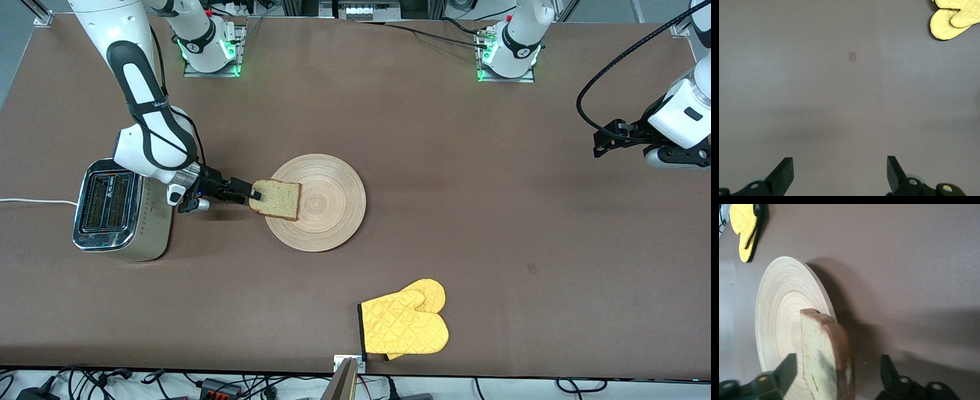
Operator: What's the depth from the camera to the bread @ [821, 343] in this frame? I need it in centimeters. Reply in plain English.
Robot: It's about 16.6 centimeters away.
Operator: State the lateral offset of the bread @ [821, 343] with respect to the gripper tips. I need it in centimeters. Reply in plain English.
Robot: Around 2.0 centimeters to the left.
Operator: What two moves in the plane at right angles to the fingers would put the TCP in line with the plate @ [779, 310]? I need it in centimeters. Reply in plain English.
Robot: 14.2 centimeters to the left and 2.2 centimeters up in the tool frame.
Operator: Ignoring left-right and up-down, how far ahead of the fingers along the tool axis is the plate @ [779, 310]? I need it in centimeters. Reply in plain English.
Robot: 18.6 centimeters.
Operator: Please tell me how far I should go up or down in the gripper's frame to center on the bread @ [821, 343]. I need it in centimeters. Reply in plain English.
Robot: Looks like 1.7 centimeters up.
